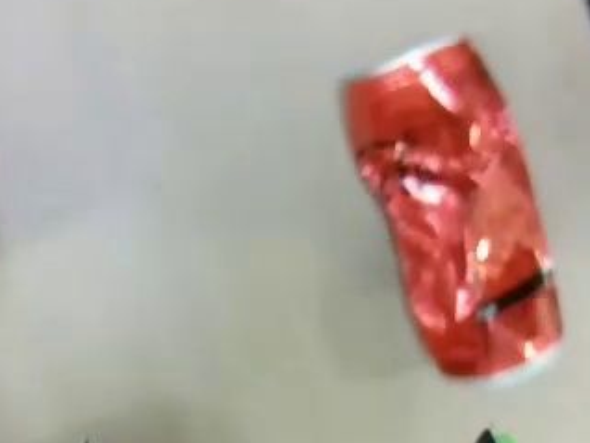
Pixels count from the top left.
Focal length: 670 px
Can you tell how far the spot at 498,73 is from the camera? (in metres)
0.277 metres
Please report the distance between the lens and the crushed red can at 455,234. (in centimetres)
23.1 centimetres
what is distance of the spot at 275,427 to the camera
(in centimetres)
26.7 centimetres
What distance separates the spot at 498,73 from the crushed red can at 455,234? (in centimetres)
8.8 centimetres
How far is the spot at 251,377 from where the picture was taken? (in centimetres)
26.5 centimetres
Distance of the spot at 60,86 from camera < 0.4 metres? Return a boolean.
true
